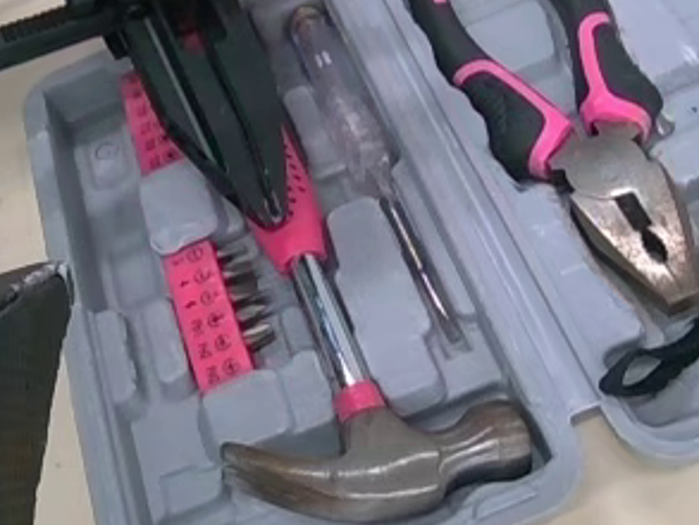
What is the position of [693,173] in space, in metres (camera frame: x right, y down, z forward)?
(0.093, -0.025, 0.259)

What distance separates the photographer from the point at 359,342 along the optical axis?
253mm

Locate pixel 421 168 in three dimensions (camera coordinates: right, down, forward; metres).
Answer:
(0.020, -0.027, 0.270)

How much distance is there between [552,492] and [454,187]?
0.087 m

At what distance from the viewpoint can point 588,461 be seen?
23.8 cm

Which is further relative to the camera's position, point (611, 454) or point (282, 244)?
point (282, 244)

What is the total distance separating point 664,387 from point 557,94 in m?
0.095

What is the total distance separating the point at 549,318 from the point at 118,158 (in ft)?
0.492

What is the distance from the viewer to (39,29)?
25.9 cm

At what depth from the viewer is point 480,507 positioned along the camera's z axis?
0.736ft

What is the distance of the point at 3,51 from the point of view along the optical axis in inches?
10.18

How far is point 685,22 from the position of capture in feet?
0.945

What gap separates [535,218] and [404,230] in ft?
0.118

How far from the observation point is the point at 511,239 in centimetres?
25.7

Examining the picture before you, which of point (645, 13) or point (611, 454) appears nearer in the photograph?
point (611, 454)

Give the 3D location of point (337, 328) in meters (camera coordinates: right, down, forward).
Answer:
(-0.004, 0.017, 0.256)

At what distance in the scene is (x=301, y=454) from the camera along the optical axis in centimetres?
24.6

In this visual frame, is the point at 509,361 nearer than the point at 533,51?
Yes

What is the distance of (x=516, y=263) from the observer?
253 mm

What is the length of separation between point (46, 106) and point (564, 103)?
0.171 meters

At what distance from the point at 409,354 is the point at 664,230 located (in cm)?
7.3
